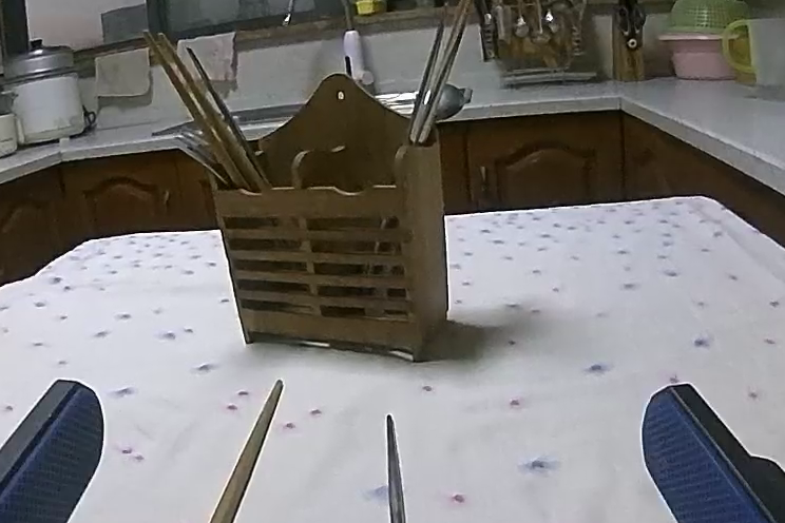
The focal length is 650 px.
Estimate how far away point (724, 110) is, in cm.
100.8
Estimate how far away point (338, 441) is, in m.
0.330
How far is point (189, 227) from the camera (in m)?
1.591
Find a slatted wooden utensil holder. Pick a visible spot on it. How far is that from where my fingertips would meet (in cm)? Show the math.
Where the fingertips would meet: at (374, 377), depth: about 12.9 cm
Slatted wooden utensil holder: at (340, 257), depth: about 42.2 cm
Ahead = object depth - fingertip depth = 42.2 - 12.9 = 29.3 cm
Right of the fingertips: about -2.0 cm
Down from the fingertips: about 0.2 cm
Distance = sqrt(ahead^2 + right^2 + down^2) = sqrt(29.3^2 + (-2.0)^2 + 0.2^2) = 29.4 cm
